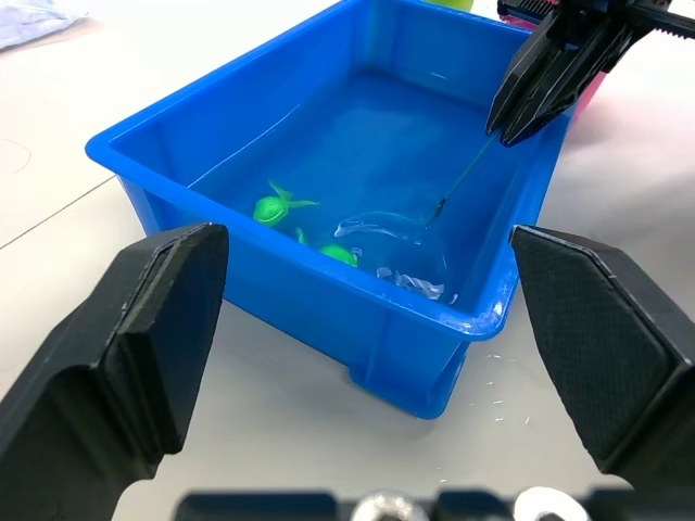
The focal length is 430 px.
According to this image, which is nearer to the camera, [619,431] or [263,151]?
[619,431]

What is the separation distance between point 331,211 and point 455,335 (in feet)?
0.441

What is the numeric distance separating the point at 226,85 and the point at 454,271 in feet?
0.535

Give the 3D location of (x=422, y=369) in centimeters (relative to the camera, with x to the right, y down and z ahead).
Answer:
(3.1, 4.3, 17.0)

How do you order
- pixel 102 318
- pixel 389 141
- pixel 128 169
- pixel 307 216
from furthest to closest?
pixel 389 141 → pixel 307 216 → pixel 128 169 → pixel 102 318

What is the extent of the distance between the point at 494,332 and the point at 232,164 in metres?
0.194

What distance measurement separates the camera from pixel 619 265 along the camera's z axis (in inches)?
2.72

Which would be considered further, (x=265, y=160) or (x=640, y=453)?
(x=265, y=160)

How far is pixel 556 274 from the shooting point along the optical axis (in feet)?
0.259

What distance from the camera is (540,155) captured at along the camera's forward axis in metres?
0.204

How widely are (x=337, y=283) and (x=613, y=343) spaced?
9.5cm

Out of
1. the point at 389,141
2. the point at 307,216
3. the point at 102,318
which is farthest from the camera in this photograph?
the point at 389,141

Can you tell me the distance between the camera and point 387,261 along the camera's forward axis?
23.2 cm

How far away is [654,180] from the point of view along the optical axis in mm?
315

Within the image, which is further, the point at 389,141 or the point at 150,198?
the point at 389,141

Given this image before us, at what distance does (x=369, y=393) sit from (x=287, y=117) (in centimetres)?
20.5

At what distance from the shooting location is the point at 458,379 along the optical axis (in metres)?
0.199

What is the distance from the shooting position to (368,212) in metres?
0.257

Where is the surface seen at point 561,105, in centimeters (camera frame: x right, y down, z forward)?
(10.5, -7.5, 20.3)

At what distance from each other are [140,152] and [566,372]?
204mm

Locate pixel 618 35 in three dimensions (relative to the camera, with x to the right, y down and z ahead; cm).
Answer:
(12.8, -10.6, 19.5)

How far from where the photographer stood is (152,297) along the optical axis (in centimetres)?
6.2

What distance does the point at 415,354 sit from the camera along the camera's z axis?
0.539ft
